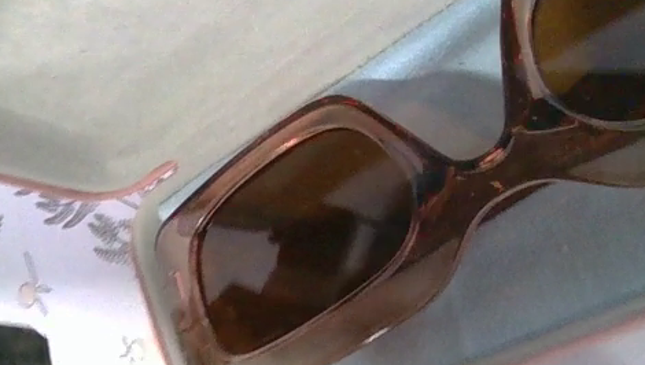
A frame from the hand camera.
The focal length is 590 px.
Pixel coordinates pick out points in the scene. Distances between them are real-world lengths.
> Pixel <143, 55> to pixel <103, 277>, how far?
0.077 metres.
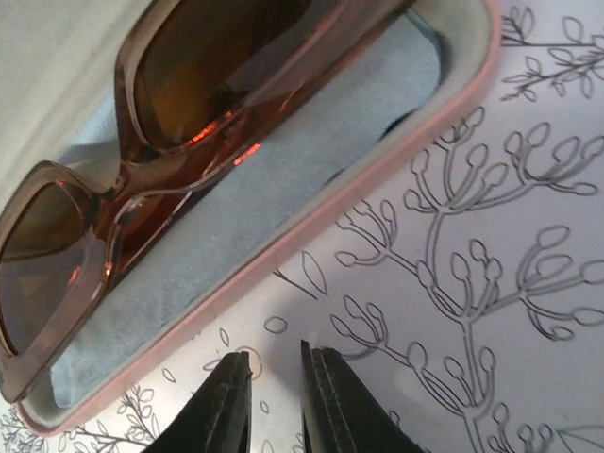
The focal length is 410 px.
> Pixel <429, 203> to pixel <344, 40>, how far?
0.038 metres.
